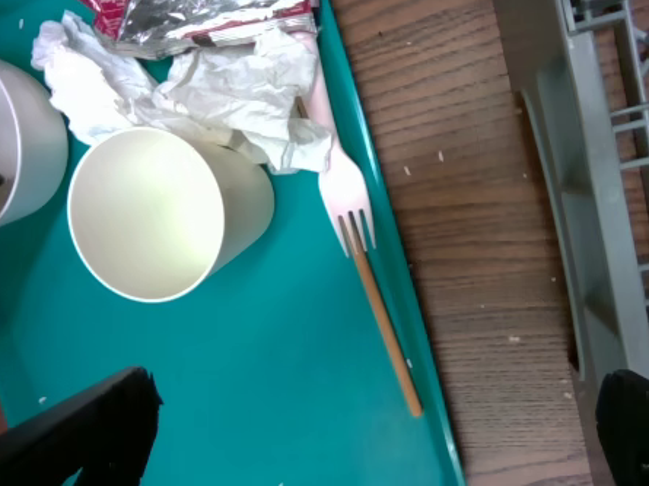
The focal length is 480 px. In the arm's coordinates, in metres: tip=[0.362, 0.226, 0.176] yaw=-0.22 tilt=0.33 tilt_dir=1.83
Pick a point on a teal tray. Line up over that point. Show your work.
Teal tray: pixel (261, 353)
Spot straight below the gripper: (427, 239)
Error right in the image ≈ -0.102 m
Error up in the image ≈ -0.075 m
Image right, in the arm's axes = (cos(yaw), sin(yaw)) = (cos(-0.22), sin(-0.22)) = (0.976, -0.218)
Image up, in the arm's axes = (-sin(yaw), cos(yaw)) = (0.218, 0.976)
Move = error right × image right + error up × image up = -0.102 × (0.976, -0.218) + (-0.075) × (0.218, 0.976) = (-0.116, -0.051) m
Goal = tip + move = (0.362, 0.226) + (-0.116, -0.051) = (0.246, 0.175) m
Length of the move = √((-0.116)² + (-0.051)²) = 0.127 m
Lined up already (within 0.02 m)? 0.127 ≥ 0.02, so no
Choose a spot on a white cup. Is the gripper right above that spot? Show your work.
White cup: pixel (171, 196)
Spot straight below the gripper: (427, 239)
Error right in the image ≈ -0.140 m
Error up in the image ≈ 0.025 m
Image right, in the arm's axes = (cos(yaw), sin(yaw)) = (cos(-0.22), sin(-0.22)) = (0.976, -0.218)
Image up, in the arm's axes = (-sin(yaw), cos(yaw)) = (0.218, 0.976)
Move = error right × image right + error up × image up = -0.140 × (0.976, -0.218) + 0.025 × (0.218, 0.976) = (-0.131, 0.055) m
Goal = tip + move = (0.362, 0.226) + (-0.131, 0.055) = (0.231, 0.281) m
Length of the move = √((-0.131)² + 0.055²) = 0.142 m
Lined up (within 0.02 m)? 0.142 ≥ 0.02, so no
